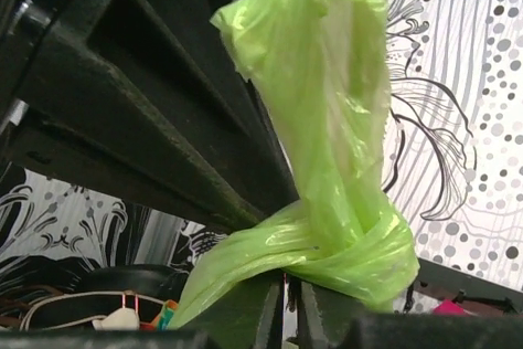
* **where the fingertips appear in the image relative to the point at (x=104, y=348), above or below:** above
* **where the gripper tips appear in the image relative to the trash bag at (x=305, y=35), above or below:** below
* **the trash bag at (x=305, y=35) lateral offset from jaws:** 0.3 centimeters to the right
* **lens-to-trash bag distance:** 8.7 centimeters
